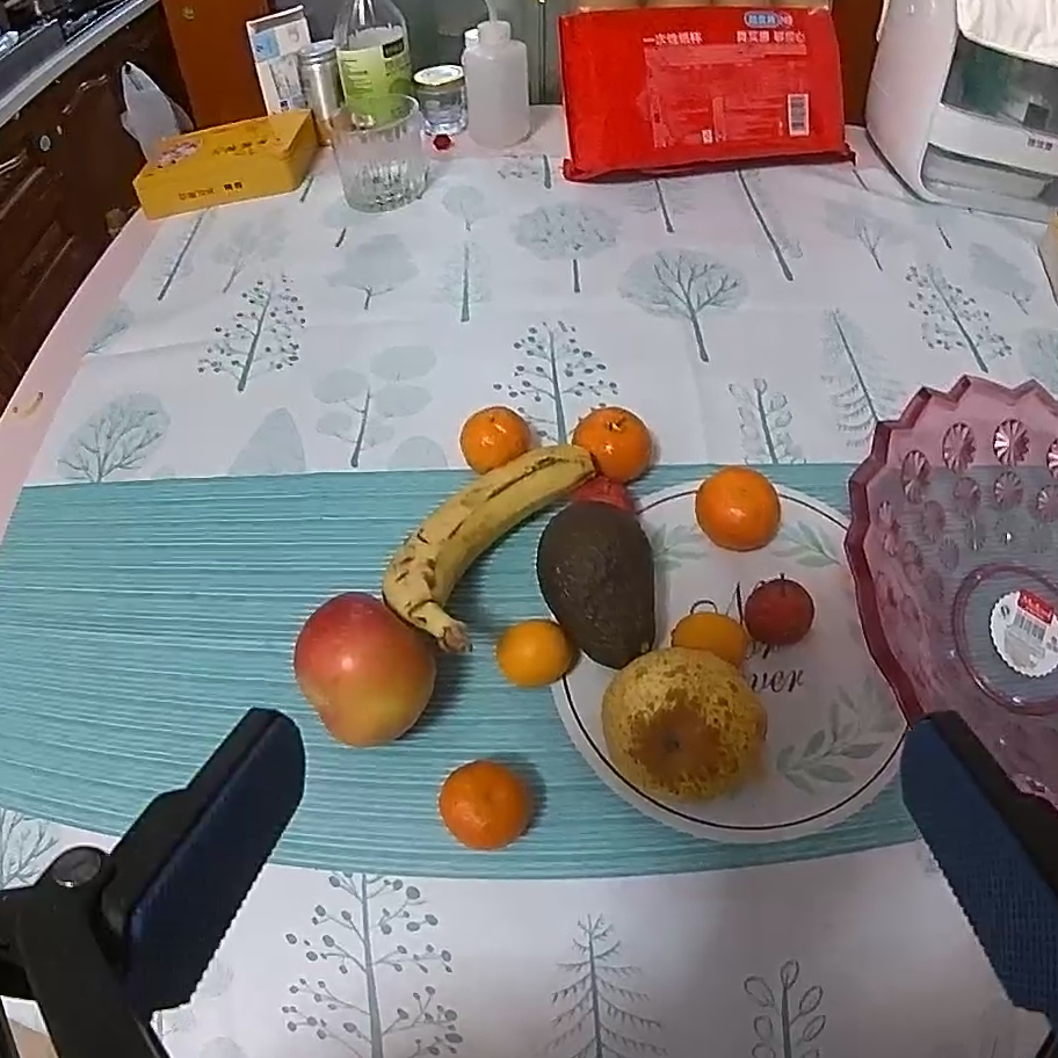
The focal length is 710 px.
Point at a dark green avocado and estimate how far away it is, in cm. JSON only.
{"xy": [595, 563], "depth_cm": 32.4}
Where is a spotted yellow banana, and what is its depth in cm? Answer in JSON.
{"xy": [434, 558], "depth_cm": 33.9}
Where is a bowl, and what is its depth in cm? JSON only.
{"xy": [1046, 589], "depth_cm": 37.3}
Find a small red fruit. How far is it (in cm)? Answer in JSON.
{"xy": [782, 610], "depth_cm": 34.3}
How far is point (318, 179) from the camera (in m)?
0.61
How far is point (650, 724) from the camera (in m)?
0.28
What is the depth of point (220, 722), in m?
0.33
